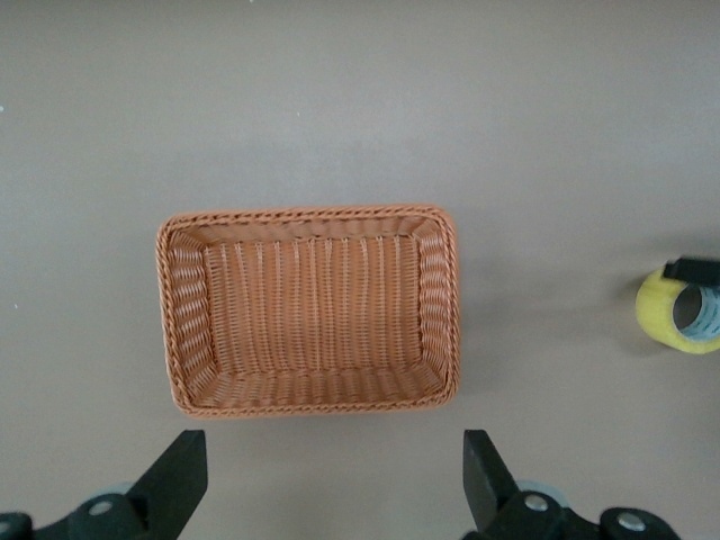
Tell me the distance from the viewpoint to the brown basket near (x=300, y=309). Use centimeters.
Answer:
56.4 centimeters
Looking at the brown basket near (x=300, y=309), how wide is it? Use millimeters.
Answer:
239 millimeters
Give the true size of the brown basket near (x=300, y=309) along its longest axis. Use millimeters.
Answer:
337 millimeters
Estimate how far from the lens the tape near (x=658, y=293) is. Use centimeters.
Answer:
55.2 centimeters
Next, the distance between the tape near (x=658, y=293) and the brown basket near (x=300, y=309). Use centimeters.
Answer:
45.8 centimeters
